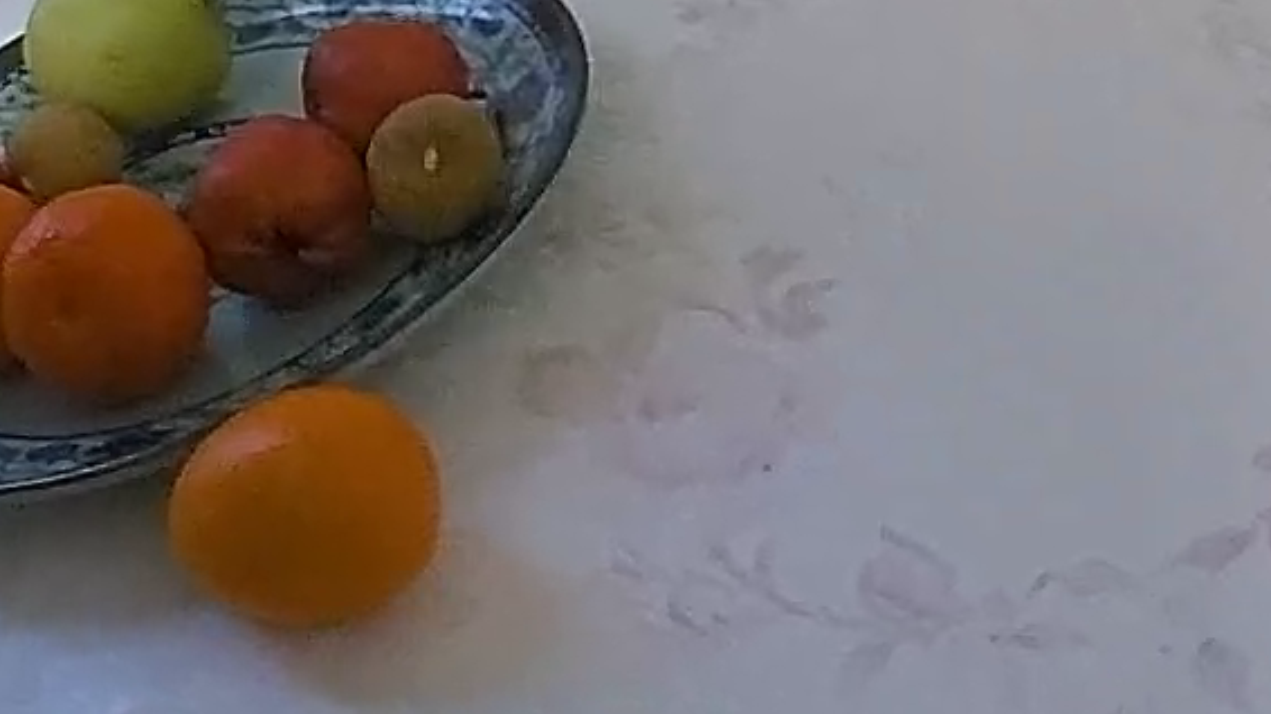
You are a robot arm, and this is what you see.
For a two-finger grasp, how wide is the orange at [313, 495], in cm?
3.5 cm.
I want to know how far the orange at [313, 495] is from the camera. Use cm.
18.0 cm.
